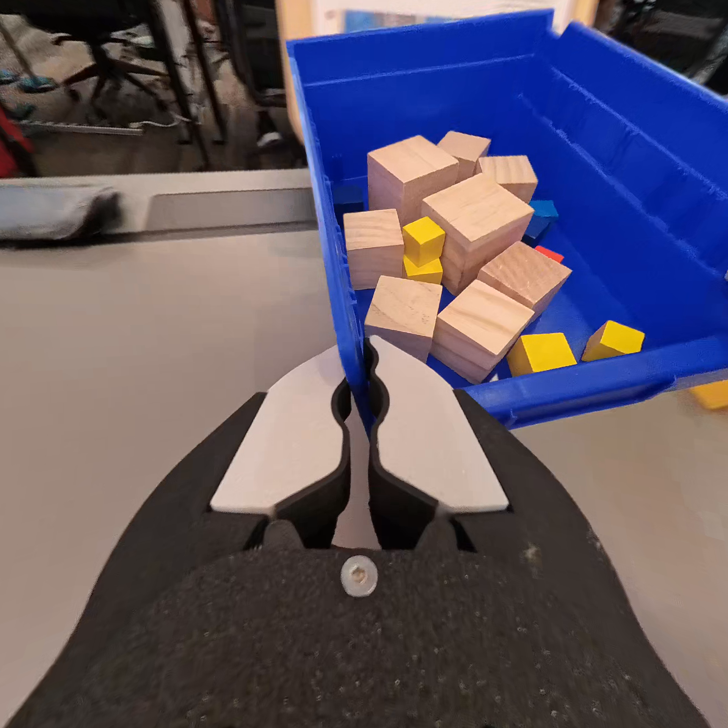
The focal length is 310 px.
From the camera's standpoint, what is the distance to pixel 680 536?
26.8 centimetres

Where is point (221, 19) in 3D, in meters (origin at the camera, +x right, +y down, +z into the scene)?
(-0.567, -1.367, 1.212)

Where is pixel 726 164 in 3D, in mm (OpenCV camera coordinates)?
(183, -100, 154)

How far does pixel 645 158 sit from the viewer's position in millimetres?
187

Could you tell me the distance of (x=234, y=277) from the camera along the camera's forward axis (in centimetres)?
39.8

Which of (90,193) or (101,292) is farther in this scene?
(90,193)

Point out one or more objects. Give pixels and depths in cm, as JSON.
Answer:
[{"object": "blue box", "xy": [630, 126], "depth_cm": 19.2}]

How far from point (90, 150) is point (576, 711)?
2.788 meters

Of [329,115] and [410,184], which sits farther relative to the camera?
[329,115]

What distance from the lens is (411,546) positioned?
23.8cm

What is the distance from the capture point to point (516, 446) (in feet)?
0.251

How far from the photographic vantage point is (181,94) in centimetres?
184.4

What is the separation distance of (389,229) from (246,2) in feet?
5.170

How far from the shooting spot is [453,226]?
19.1 cm

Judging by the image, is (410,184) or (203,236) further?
(203,236)

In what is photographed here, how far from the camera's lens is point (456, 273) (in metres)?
0.209

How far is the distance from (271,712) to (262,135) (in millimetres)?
2354

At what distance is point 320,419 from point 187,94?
2679 mm
